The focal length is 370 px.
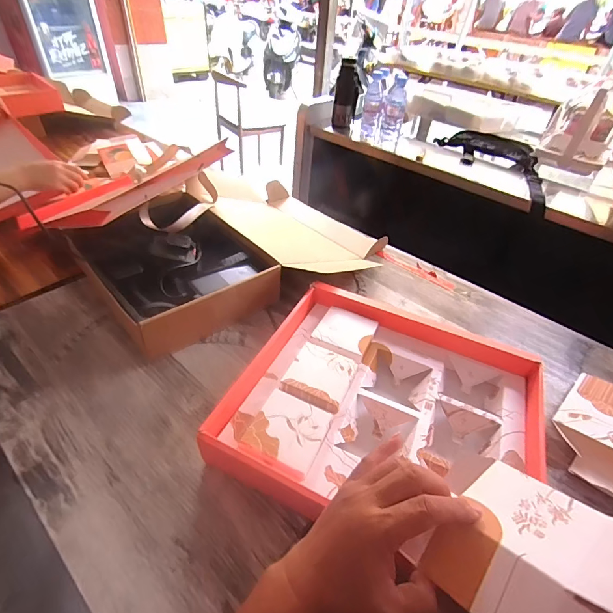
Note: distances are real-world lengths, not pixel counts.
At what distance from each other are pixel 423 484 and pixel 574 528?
11.0 centimetres

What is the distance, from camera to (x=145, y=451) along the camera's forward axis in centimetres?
46.9

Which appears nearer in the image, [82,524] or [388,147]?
[82,524]

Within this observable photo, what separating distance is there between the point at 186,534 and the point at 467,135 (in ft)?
4.544

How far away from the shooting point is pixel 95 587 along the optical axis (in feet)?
1.198

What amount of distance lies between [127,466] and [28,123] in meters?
1.356

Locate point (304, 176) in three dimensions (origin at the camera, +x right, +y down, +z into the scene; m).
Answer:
(-0.009, -0.512, 1.454)

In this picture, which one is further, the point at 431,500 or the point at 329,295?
the point at 329,295

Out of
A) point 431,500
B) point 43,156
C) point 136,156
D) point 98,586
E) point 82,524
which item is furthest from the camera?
point 136,156

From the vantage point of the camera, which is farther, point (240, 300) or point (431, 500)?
point (240, 300)

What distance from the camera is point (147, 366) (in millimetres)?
566

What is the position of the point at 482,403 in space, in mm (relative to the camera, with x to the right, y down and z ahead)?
(262, 145, 549)

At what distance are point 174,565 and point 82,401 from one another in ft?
0.864

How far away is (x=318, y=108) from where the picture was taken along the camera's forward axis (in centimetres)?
134.2

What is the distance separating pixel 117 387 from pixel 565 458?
63.1cm

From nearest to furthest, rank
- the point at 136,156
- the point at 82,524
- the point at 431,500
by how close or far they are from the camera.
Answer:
the point at 431,500 < the point at 82,524 < the point at 136,156

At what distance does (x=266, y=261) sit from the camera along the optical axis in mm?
669

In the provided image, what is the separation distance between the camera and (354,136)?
4.259 feet

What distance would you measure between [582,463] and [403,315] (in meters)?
0.304

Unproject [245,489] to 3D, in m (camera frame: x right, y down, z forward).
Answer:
(-0.074, 0.220, 0.443)

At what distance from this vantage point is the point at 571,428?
50.8 cm

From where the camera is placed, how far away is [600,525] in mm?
274

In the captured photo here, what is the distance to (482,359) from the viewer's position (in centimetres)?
57.4
